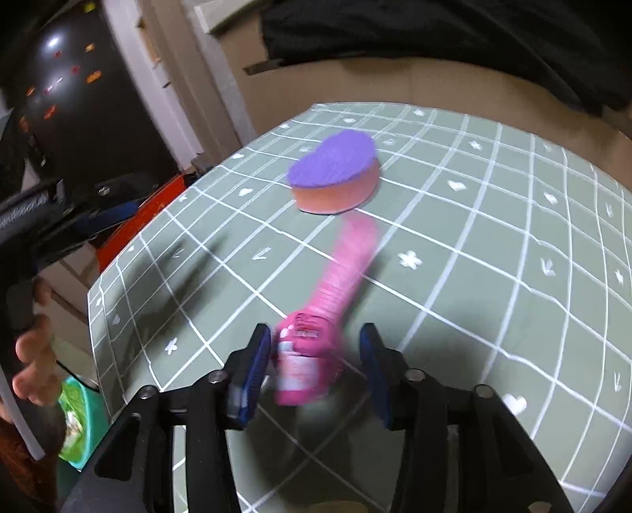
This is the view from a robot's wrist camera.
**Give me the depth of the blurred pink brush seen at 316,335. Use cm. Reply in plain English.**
The depth of the blurred pink brush seen at 316,335 is 10.7 cm.

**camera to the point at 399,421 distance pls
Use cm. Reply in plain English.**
The point at 399,421 appears at a camera distance of 6.2 cm.

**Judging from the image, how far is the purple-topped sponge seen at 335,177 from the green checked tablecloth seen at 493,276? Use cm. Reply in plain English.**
The purple-topped sponge seen at 335,177 and the green checked tablecloth seen at 493,276 are 13.0 cm apart.

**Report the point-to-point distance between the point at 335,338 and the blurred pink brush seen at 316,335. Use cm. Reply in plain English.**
As the crow flies, the point at 335,338 to the blurred pink brush seen at 316,335 is 1.1 cm.

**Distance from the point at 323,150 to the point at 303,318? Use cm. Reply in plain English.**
A string stretched from the point at 303,318 to the point at 323,150 would measure 16.1 cm.

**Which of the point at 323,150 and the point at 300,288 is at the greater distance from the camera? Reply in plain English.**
Between the point at 300,288 and the point at 323,150, the one that lies farther from the camera is the point at 323,150.

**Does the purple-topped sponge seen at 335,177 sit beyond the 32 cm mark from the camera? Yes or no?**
no

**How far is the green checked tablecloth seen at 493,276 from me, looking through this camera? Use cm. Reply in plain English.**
The camera's distance to the green checked tablecloth seen at 493,276 comes out to 12.2 cm.

